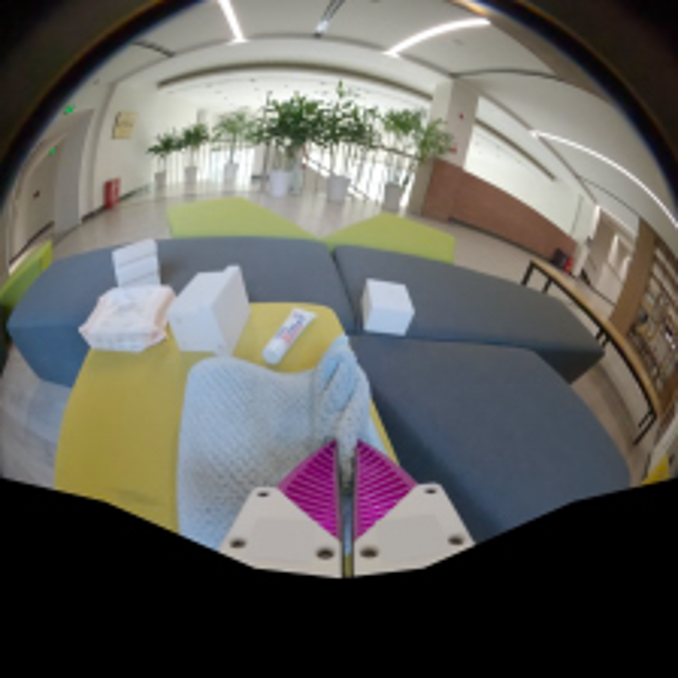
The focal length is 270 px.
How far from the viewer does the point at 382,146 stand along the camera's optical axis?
3.38 meters

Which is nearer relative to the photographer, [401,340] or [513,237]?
[401,340]

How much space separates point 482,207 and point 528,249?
76.85 inches

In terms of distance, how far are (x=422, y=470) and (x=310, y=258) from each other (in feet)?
1.93

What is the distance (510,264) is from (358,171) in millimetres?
2950

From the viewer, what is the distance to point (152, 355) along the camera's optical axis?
0.28m

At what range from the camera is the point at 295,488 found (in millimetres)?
100

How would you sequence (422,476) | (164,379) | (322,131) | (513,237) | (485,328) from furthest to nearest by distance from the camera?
1. (513,237)
2. (322,131)
3. (485,328)
4. (422,476)
5. (164,379)

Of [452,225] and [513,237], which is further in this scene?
[513,237]

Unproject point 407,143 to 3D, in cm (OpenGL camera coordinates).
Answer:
(109.1, 314.2, -330.1)

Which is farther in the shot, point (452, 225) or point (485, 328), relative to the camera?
point (452, 225)

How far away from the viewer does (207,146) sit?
4047mm

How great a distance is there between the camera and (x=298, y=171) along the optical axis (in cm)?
354.6

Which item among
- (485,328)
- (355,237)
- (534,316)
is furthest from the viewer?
(355,237)

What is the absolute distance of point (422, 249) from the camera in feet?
3.39

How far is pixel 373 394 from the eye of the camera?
1.274 feet

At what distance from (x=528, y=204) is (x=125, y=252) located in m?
6.87

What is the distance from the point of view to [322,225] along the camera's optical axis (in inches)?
97.08

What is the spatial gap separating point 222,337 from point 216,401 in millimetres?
110

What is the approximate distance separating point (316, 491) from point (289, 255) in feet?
2.22

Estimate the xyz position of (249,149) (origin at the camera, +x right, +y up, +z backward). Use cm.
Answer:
(-192.0, 403.3, -433.2)

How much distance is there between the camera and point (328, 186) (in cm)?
352.1

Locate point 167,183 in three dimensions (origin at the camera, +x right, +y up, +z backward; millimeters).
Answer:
(-3963, 3588, -4289)
